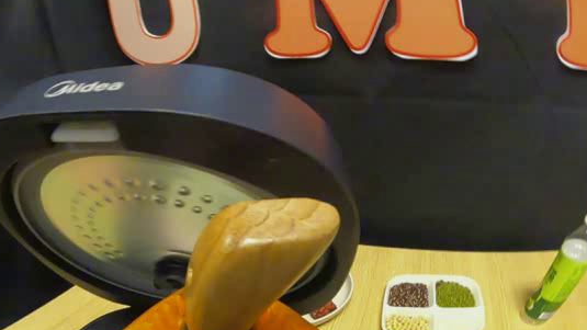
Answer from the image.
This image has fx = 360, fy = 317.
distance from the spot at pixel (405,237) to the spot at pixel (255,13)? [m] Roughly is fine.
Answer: About 0.56 meters
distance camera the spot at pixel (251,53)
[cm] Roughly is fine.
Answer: About 60 centimeters
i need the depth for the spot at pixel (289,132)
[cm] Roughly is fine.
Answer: About 11 centimeters
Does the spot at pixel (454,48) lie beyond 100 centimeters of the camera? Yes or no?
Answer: No
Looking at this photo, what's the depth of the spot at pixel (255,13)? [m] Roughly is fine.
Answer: About 0.56 meters
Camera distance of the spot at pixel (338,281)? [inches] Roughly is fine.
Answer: About 7 inches
